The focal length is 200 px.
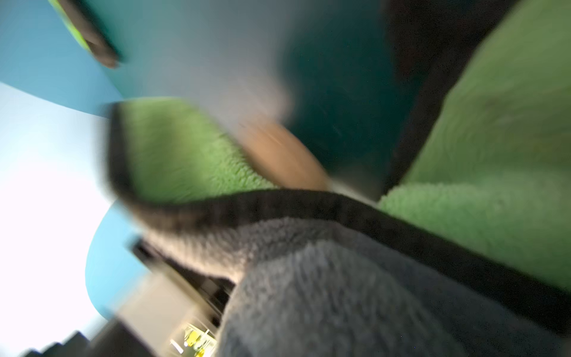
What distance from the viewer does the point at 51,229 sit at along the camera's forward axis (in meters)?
0.508

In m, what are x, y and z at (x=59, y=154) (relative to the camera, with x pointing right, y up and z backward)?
(-0.538, 0.044, -0.478)

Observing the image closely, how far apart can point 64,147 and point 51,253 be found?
0.268 meters

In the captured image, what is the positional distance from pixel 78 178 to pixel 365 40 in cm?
71.4

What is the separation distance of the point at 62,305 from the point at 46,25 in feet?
2.203

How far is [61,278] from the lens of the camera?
553 millimetres

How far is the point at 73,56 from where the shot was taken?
44.3 cm

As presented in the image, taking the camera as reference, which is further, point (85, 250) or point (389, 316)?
point (85, 250)

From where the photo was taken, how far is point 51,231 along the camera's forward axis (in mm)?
510

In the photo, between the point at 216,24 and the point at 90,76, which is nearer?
the point at 216,24

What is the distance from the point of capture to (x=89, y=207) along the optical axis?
1.787ft

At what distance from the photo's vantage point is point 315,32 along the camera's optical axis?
0.258ft

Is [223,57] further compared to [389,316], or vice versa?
[223,57]

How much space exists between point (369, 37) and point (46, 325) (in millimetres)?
966

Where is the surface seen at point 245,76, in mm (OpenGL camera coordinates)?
(-24, 56, -123)

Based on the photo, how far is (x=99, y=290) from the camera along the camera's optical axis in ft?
2.056

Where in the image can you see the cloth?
(340, 293)

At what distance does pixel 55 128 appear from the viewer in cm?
46.1

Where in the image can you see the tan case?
[284,157]
